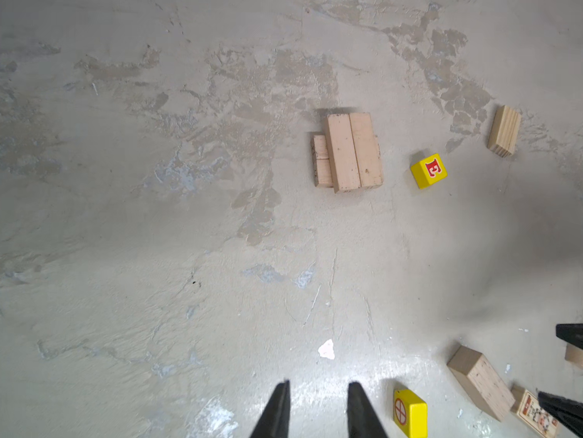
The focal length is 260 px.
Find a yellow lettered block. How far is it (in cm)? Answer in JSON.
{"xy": [410, 407], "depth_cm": 24.3}
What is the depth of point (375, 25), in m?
0.332
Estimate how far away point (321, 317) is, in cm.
26.4
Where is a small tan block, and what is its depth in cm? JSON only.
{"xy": [577, 359], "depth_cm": 32.6}
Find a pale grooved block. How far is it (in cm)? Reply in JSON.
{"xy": [505, 129], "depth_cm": 34.2}
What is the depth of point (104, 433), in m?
0.209
